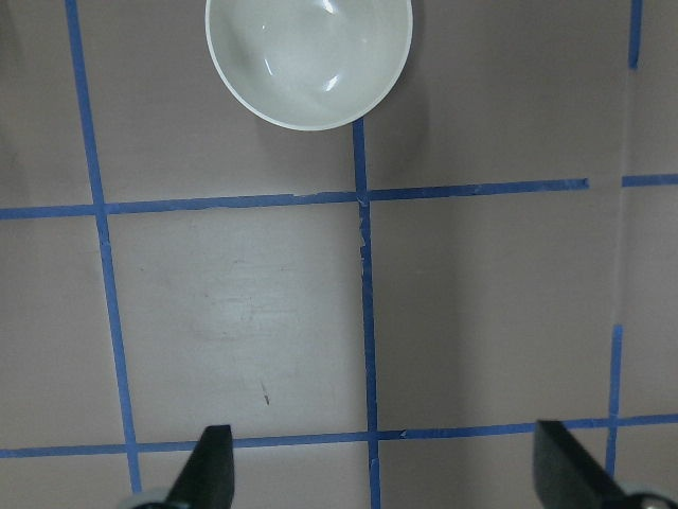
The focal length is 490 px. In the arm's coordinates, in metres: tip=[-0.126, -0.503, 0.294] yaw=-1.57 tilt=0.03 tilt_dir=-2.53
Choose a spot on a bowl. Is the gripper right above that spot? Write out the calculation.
Bowl: at (309, 64)
Spot straight below the gripper: (351, 273)
Gap right in the image ≈ -0.033 m
Gap up in the image ≈ 0.186 m
Image right, in the arm's axes = (cos(yaw), sin(yaw)) = (cos(-1.57), sin(-1.57)) = (0.001, -1.000)
Image up, in the arm's axes = (-sin(yaw), cos(yaw)) = (1.000, 0.001)
Move = gap right × image right + gap up × image up = -0.033 × (0.001, -1.000) + 0.186 × (1.000, 0.001) = (0.186, 0.033) m
Goal = tip + move = (-0.126, -0.503) + (0.186, 0.033) = (0.060, -0.470) m
Length of the move = √(0.186² + 0.033²) = 0.189 m
Lined up (within 0.02 m)? 0.189 ≥ 0.02, so no
